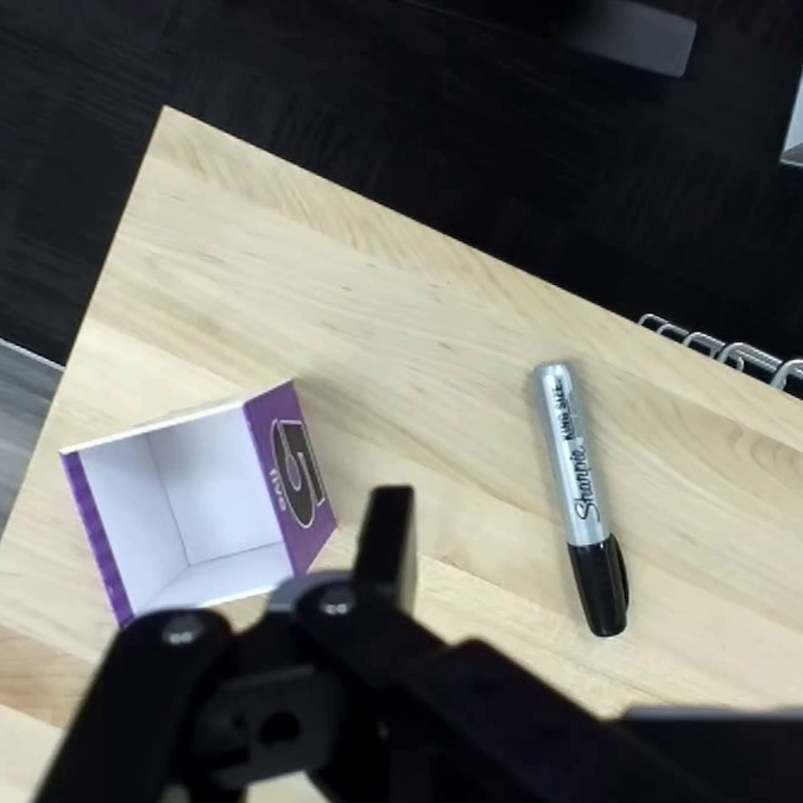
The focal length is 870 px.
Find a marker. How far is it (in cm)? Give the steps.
Pixel: (579, 475)
Edges: (547, 364), (615, 634)
Apparent size = √((615 - 547)² + (634 - 364)²) = 278 px
Real size ≈ 13.7 cm
Depth = focal length · real size / apparent size = 870 · 13.7 / 278 = 42.9 cm
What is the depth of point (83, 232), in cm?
130.5
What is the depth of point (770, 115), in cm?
124.1
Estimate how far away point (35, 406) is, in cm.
136.4
